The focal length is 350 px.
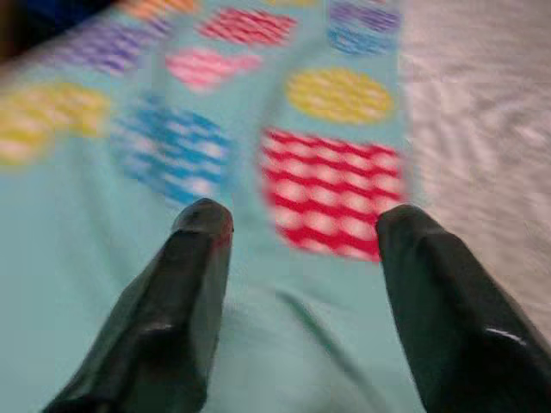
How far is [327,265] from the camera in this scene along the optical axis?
233mm

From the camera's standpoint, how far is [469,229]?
0.962ft

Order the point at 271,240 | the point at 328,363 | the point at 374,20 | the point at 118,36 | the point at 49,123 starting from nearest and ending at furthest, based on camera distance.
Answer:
the point at 328,363 < the point at 271,240 < the point at 49,123 < the point at 118,36 < the point at 374,20

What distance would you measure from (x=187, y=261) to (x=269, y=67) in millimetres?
423

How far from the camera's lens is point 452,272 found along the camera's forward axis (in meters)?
0.07

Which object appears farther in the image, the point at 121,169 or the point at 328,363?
the point at 121,169

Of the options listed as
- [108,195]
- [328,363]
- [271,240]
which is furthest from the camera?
[108,195]

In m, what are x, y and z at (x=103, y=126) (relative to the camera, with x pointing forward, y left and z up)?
(0.307, 0.155, 0.068)

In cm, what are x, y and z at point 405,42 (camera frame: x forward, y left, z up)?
(57.8, -21.4, 26.9)

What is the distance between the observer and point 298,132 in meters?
0.35

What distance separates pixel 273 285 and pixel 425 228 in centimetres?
13.4

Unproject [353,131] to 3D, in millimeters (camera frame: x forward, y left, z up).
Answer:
(366, -80, 76)

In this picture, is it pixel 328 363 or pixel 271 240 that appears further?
pixel 271 240

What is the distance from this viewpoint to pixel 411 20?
67.1 centimetres

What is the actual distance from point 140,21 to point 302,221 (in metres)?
0.43

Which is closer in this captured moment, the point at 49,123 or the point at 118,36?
the point at 49,123

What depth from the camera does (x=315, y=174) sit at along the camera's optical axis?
1.009ft

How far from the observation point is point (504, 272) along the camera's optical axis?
10.42 inches

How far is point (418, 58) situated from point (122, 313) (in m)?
0.60

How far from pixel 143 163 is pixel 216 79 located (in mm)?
173

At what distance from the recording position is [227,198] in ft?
0.86

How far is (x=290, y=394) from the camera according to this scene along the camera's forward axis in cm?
16.3

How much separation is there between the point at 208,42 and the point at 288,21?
0.552 feet
